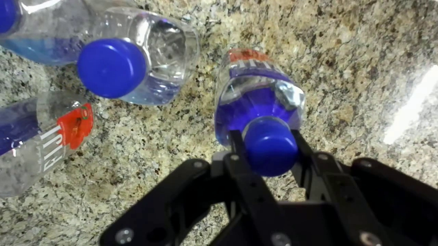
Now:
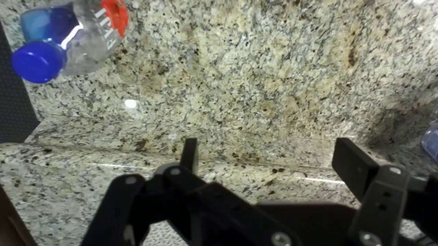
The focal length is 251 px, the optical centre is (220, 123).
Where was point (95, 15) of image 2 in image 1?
[41, 136]
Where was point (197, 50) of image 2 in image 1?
[158, 169]
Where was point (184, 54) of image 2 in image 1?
[144, 170]
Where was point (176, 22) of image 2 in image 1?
[143, 139]
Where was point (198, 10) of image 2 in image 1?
[168, 134]
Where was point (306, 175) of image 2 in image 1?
out of view
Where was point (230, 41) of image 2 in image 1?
hidden
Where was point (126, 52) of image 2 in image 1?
[81, 154]
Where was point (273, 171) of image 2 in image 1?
out of view
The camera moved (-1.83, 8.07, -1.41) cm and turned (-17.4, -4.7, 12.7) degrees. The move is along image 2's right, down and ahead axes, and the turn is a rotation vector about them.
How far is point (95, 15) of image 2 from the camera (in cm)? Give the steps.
In image 1: (41, 136)
Lens distortion: small
With the camera's turn undone = (41, 136) rotated by (17.4, 4.7, -12.7) degrees = (68, 96)
Disparity in y = 96 - 15 = 81 px
Pixels from centre = 96 - 123 = -27 px
Depth = (focal length × move down - pixels from centre × move ahead) / disparity = (251 × 8.07 - (-27) × (-1.41)) / 81 = (2025.57 - 38.07) / 81 = 1987.5 / 81 = 24.5 cm
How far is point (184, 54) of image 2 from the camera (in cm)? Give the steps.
In image 1: (144, 170)
Lens distortion: small
With the camera's turn undone = (144, 170) rotated by (17.4, 4.7, -12.7) degrees = (171, 106)
Disparity in y = 106 - 54 = 52 px
Pixels from centre = 106 - 123 = -17 px
Depth = (focal length × move down - pixels from centre × move ahead) / disparity = (251 × 8.07 - (-17) × (-1.41)) / 52 = (2025.57 - 23.97) / 52 = 2001.6 / 52 = 38.5 cm
